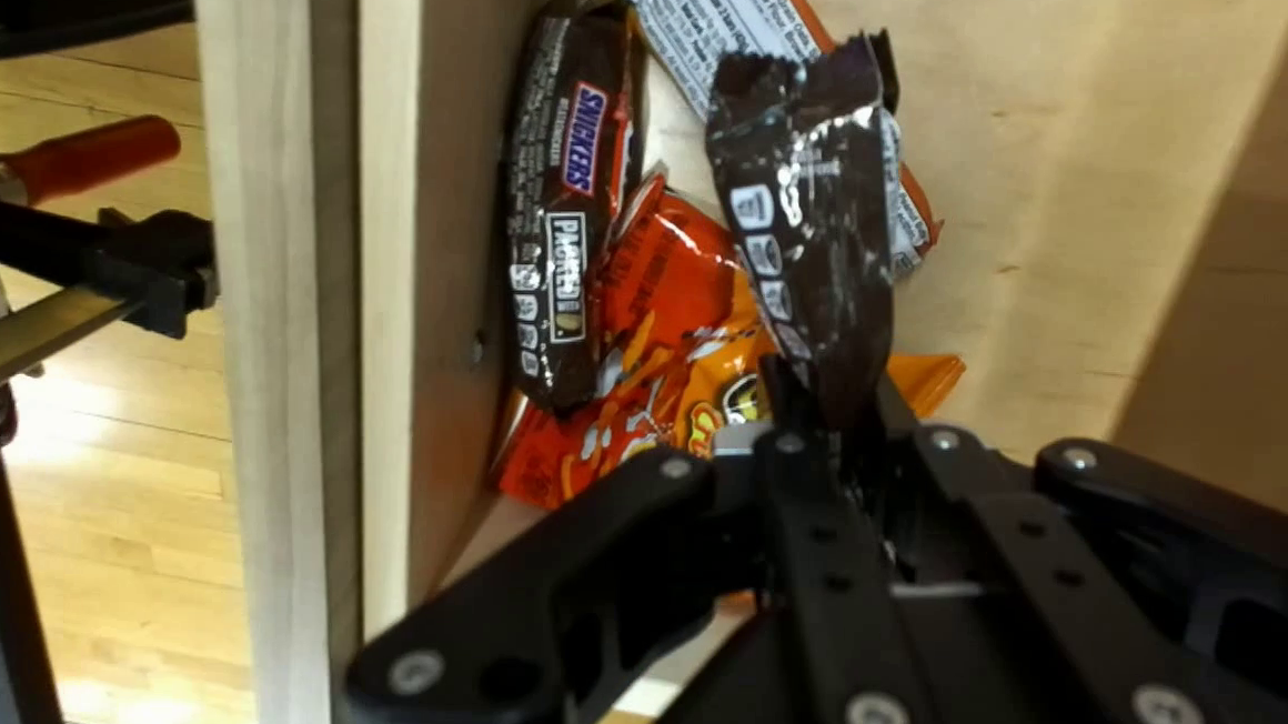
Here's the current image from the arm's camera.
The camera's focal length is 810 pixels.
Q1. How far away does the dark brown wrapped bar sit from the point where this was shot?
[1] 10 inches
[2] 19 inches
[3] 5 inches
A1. 3

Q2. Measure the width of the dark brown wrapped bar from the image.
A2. 1 inch

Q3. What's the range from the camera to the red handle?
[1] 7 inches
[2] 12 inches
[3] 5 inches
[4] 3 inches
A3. 2

